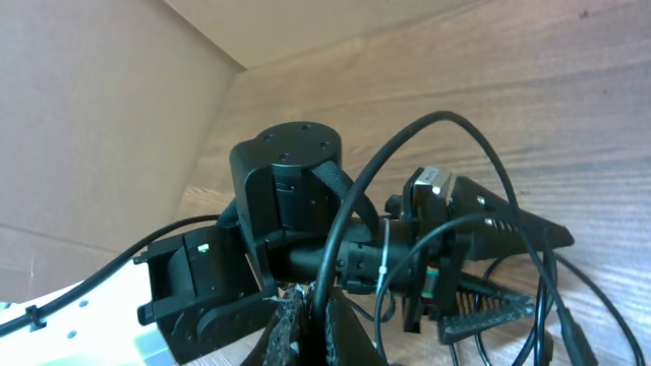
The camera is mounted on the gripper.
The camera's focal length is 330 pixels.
How far into the scene is the spot at pixel <595, 168>, counting from the camera? Measure in inches.
approx. 12.9 inches
the depth at the spot at pixel <109, 286>? Measure in inches.
approx. 8.0 inches
Along the viewing direction, how far away is the spot at pixel <61, 202>? Measure in inches.
approx. 29.2 inches
